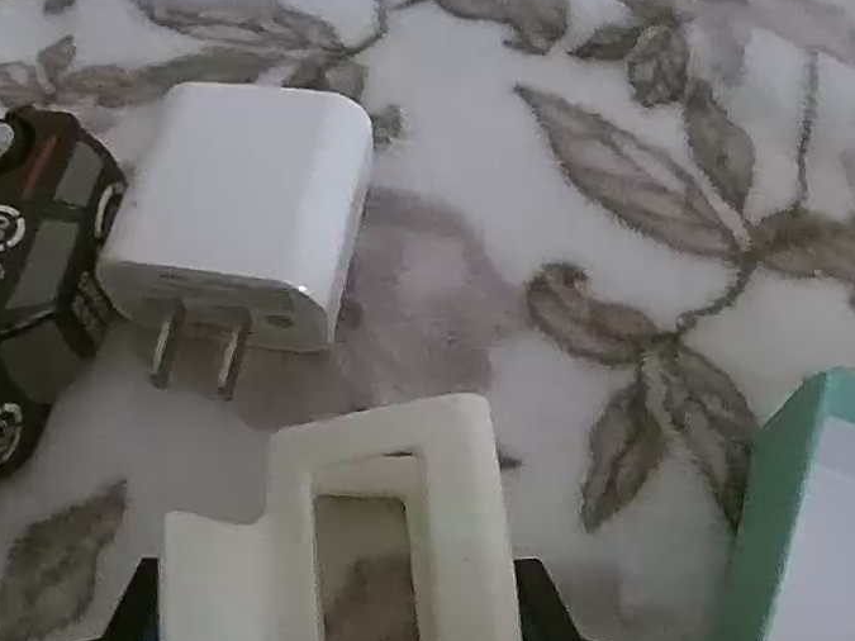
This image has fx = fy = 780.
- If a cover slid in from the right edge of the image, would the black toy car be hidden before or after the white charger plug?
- After
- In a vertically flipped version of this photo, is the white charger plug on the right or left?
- Left
